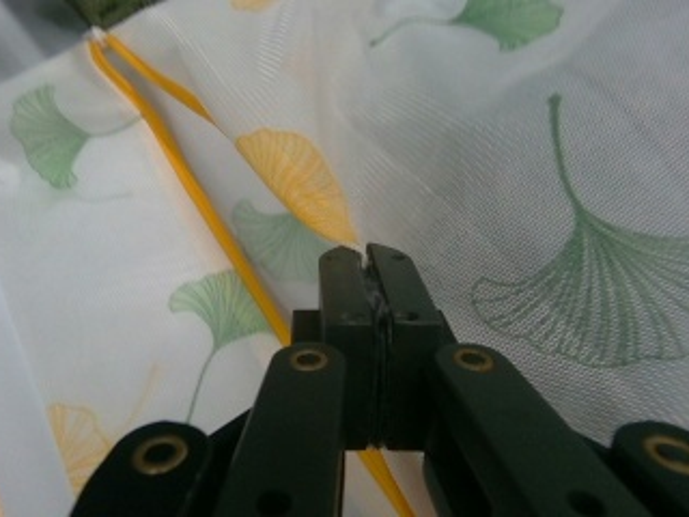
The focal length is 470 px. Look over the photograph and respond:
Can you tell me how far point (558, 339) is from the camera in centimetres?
17.9

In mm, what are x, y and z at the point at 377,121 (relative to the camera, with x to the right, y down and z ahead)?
(15, -63, 216)

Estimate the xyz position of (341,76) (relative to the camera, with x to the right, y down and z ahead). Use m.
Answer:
(-0.002, -0.090, 0.231)

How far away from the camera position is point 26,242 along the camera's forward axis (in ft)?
0.664

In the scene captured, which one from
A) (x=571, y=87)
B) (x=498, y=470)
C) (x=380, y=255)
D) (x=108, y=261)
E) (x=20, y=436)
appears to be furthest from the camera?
(x=571, y=87)

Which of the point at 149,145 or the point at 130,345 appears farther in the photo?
the point at 149,145

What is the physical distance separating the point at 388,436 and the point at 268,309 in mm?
105

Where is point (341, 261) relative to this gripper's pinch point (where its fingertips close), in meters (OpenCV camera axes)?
(-0.004, -0.005, 0.004)

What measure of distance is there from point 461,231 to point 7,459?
0.636ft

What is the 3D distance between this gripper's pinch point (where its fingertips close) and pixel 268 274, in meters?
0.083

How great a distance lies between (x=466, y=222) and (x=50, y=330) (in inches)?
6.92

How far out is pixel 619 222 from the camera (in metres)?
0.192

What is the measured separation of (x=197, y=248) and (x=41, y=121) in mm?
125

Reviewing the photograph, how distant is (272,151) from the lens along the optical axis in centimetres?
21.3

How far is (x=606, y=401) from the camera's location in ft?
0.545

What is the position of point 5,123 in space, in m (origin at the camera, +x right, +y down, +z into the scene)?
(-0.180, -0.071, 0.237)

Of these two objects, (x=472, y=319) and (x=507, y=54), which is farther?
(x=507, y=54)

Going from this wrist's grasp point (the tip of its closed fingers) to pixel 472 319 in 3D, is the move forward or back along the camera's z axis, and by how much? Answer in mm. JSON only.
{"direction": "forward", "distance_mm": 70}

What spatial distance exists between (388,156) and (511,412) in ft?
0.524

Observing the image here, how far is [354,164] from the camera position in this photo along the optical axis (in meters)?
0.207

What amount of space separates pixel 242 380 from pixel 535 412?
12.5 centimetres

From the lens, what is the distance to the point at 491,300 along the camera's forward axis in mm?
187

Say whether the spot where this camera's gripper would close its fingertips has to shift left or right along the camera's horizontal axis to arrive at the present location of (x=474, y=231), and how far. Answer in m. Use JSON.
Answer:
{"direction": "right", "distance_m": 0.051}

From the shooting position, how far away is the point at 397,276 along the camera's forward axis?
10.2 cm

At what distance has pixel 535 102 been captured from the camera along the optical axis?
227 millimetres

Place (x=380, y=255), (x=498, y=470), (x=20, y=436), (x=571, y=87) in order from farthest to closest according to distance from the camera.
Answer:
(x=571, y=87)
(x=20, y=436)
(x=380, y=255)
(x=498, y=470)

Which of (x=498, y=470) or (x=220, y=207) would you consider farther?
(x=220, y=207)
